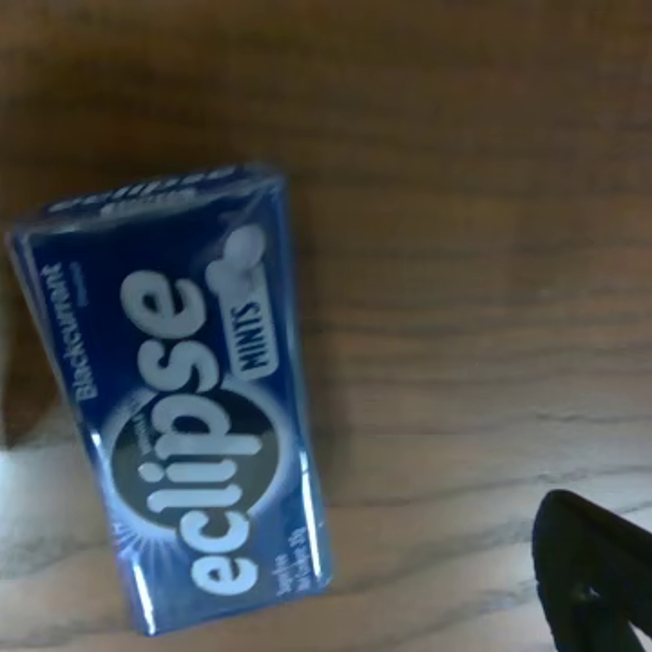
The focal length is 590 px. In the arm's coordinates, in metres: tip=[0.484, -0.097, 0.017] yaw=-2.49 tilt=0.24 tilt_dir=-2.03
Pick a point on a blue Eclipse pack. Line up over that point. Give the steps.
Blue Eclipse pack: at (151, 261)
Spot straight below the gripper: (235, 525)
Gap right in the image ≈ -0.012 m
Gap up in the image ≈ 0.045 m
Image right, in the arm's axes = (cos(yaw), sin(yaw)) = (cos(-2.49), sin(-2.49)) = (-0.795, -0.606)
Image up, in the arm's axes = (-sin(yaw), cos(yaw)) = (0.606, -0.795)
Move = gap right × image right + gap up × image up = -0.012 × (-0.795, -0.606) + 0.045 × (0.606, -0.795) = (0.037, -0.029) m
Target = tip + move = (0.484, -0.097) + (0.037, -0.029) = (0.521, -0.126) m
Length of the move = √(0.037² + (-0.029)²) = 0.047 m
Already lined up (within 0.02 m)? 0.047 ≥ 0.02, so no
